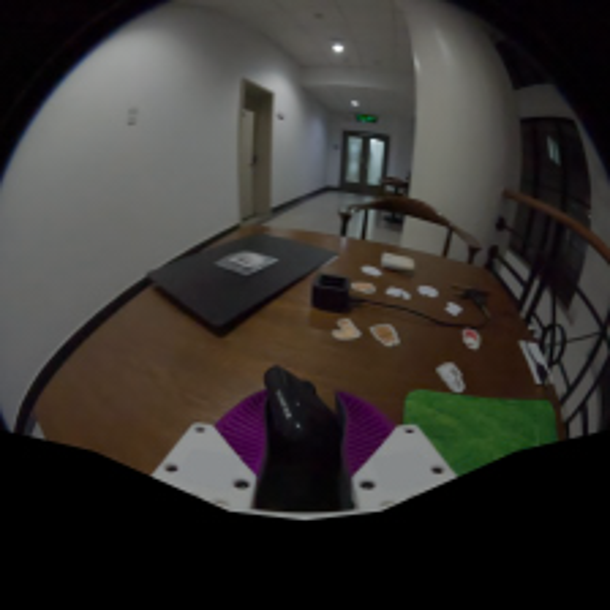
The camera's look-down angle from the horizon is 34 degrees.
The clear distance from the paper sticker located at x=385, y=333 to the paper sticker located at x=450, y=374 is 6 cm.
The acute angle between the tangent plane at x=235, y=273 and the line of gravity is 89 degrees.
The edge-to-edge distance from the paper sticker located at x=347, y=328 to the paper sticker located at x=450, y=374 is 10 cm.
